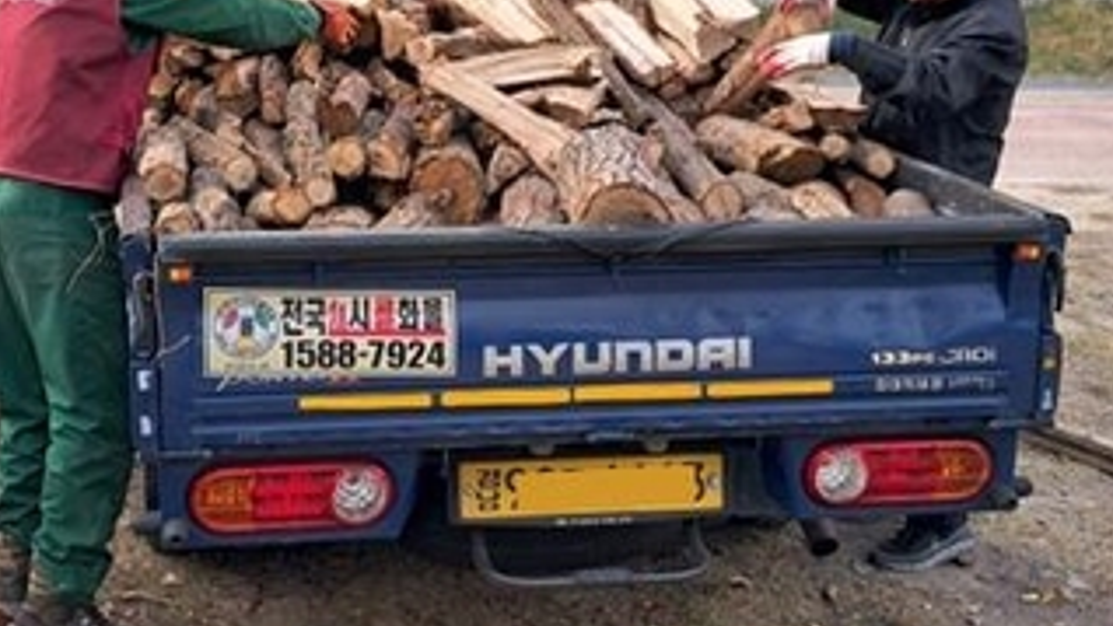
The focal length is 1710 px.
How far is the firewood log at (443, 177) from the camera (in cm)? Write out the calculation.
Edges: (454, 139), (454, 225)
True size ≈ 21.2 cm
Size in the image = 225 - 139 = 86 px
Depth = focal length · true size / size in the image = 1710 · 21.2 / 86 = 421.5 cm
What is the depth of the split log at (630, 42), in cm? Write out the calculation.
Edges: (582, 0), (659, 86)
True size ≈ 32.8 cm
Size in the image = √((659 - 582)² + (86 - 0)²) = 115 px
Depth = focal length · true size / size in the image = 1710 · 32.8 / 115 = 487.7 cm
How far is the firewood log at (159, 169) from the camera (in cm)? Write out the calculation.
Edges: (162, 125), (162, 204)
True size ≈ 19.1 cm
Size in the image = 204 - 125 = 79 px
Depth = focal length · true size / size in the image = 1710 · 19.1 / 79 = 413.4 cm
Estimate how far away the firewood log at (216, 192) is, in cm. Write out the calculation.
Edges: (204, 161), (233, 230)
True size ≈ 18.0 cm
Size in the image = √((233 - 204)² + (230 - 161)²) = 75 px
Depth = focal length · true size / size in the image = 1710 · 18.0 / 75 = 410.4 cm
